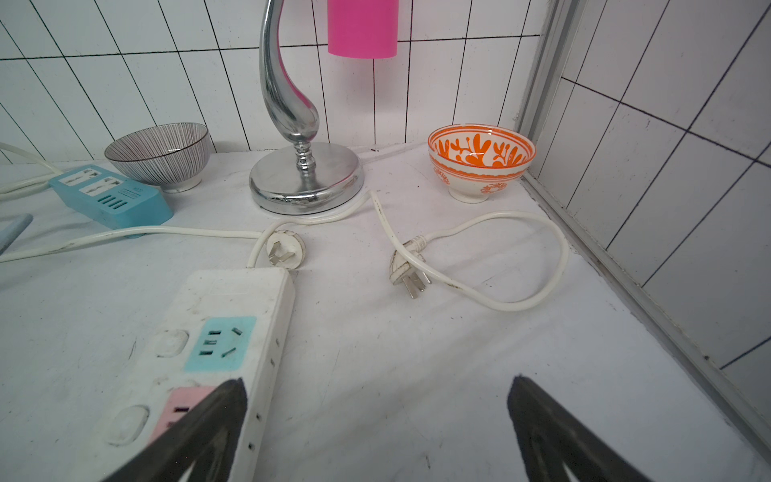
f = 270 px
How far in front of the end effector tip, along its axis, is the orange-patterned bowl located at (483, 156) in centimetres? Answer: 28.5
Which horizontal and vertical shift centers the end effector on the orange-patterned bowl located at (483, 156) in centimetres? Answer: right by 13.3 and up by 2.5
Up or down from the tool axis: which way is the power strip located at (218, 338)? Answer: down
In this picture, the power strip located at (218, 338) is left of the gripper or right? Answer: left
